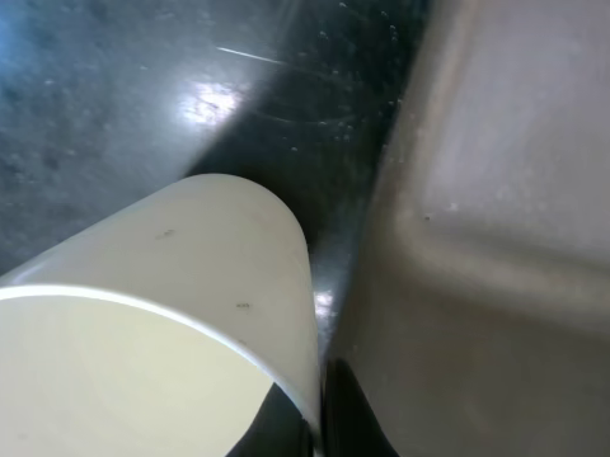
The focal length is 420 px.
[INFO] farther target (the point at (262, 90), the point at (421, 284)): the point at (421, 284)
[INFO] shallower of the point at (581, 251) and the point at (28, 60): the point at (28, 60)
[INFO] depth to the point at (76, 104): 13.6 centimeters
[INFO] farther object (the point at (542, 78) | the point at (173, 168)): the point at (542, 78)
